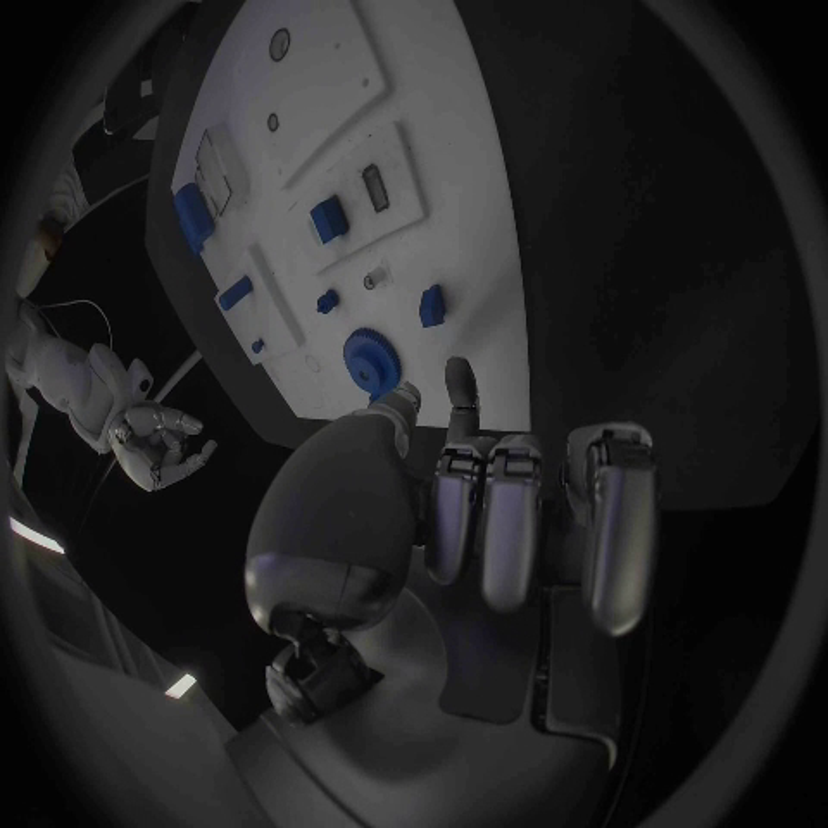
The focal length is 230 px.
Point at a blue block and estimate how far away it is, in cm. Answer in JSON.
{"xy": [328, 219], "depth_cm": 12.9}
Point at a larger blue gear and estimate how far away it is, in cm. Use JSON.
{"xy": [371, 361], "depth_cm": 20.2}
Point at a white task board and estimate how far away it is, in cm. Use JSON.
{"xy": [449, 237], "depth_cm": 13.3}
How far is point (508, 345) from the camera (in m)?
0.163
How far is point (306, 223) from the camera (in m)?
0.150
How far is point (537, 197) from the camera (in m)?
0.102
